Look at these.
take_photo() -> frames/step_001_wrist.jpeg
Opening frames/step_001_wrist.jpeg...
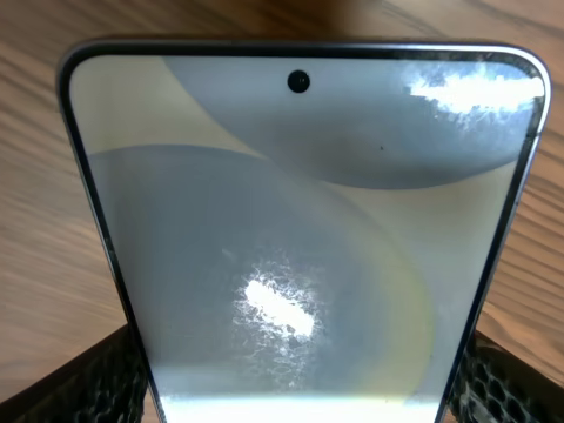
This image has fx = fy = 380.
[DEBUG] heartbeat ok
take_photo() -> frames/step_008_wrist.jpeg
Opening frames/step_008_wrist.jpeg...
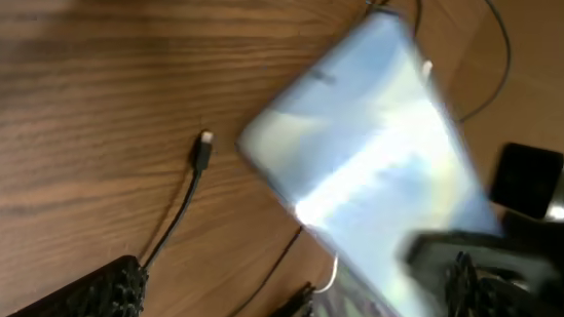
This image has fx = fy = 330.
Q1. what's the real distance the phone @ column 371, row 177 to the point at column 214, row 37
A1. 14.3 centimetres

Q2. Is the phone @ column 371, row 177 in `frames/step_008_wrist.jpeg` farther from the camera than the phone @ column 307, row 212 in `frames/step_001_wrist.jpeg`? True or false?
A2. true

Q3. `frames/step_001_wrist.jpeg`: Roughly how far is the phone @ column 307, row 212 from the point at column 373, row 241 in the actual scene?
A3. 1.4 centimetres

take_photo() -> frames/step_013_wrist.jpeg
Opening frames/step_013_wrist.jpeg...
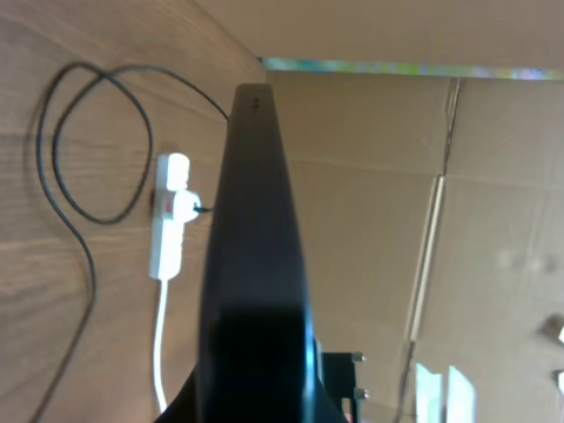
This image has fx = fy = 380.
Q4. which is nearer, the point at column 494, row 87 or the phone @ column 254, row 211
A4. the phone @ column 254, row 211

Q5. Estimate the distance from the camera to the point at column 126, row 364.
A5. 59.9 centimetres

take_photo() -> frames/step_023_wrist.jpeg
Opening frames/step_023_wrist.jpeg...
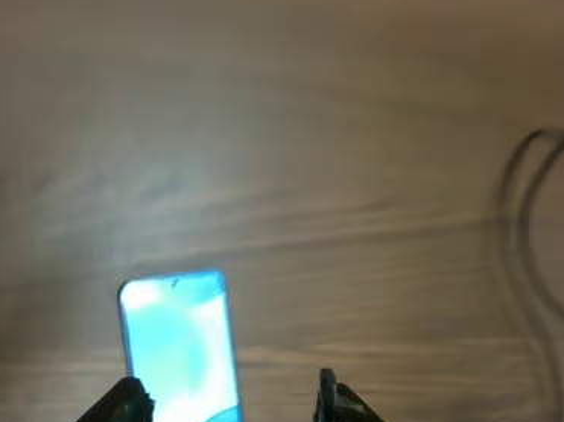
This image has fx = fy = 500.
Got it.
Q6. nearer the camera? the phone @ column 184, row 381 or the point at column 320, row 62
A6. the phone @ column 184, row 381

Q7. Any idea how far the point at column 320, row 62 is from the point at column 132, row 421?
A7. 37.5 centimetres

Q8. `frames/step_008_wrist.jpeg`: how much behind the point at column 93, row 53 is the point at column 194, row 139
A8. 7.9 centimetres

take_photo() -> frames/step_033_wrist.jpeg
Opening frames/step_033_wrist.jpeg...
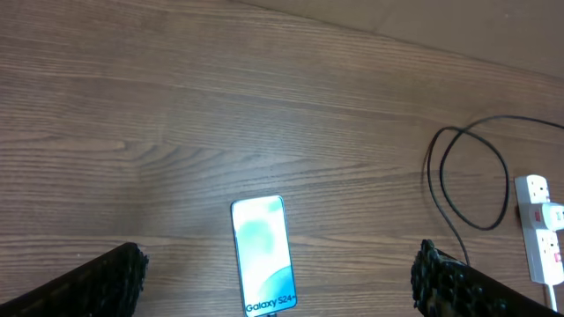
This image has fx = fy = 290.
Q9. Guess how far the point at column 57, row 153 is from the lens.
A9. 35.9 centimetres

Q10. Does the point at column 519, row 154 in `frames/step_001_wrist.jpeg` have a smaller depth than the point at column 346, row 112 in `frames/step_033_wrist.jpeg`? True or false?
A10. true

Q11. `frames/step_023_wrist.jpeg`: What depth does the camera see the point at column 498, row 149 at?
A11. 49.8 centimetres

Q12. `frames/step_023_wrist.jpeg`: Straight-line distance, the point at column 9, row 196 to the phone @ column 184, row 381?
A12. 17.3 centimetres

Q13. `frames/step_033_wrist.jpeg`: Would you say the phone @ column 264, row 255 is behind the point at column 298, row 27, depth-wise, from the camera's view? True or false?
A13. false

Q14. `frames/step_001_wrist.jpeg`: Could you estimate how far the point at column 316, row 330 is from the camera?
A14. 8.1 centimetres

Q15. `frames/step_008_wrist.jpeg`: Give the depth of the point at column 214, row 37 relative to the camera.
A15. 21.2 centimetres

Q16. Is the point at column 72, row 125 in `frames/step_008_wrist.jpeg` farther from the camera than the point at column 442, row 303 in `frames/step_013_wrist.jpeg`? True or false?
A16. false

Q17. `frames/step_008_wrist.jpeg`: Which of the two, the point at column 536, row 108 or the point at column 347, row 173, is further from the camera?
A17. the point at column 536, row 108

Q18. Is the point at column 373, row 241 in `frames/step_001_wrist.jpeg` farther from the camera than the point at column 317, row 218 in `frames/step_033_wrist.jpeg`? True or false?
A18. false

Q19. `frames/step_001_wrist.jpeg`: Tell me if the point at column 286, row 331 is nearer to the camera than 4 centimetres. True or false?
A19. false

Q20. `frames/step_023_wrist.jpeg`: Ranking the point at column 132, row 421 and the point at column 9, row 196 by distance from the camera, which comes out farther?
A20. the point at column 9, row 196

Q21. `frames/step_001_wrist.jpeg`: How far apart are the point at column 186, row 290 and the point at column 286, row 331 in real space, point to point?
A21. 2.3 centimetres

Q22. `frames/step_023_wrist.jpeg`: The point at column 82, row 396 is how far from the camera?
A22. 31.6 centimetres

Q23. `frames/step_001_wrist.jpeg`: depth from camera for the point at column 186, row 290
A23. 7.9 centimetres

